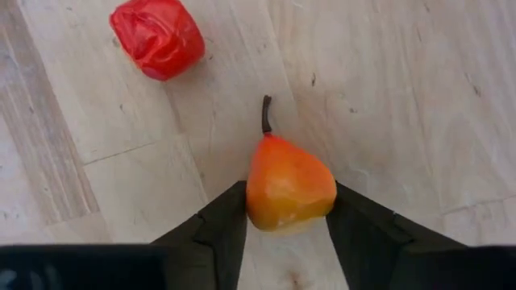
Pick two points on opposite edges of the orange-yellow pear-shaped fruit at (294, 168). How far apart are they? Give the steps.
True size ≈ 2.9 cm
Edges: (252, 160), (332, 176)
Size in pixels = √((332 - 252)² + (176 - 160)²) = 82 px
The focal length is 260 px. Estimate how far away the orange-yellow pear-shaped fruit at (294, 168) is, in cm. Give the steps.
Distance from the camera = focal length × true size / size in pixels = 260 × 2.9 / 82 = 9.2 cm
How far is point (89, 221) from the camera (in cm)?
11.8
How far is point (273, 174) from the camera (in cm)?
8.9
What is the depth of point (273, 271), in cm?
11.7
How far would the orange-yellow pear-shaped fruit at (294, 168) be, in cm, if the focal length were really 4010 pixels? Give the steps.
Distance from the camera = focal length × true size / size in pixels = 4010 × 2.9 / 82 = 141.8 cm
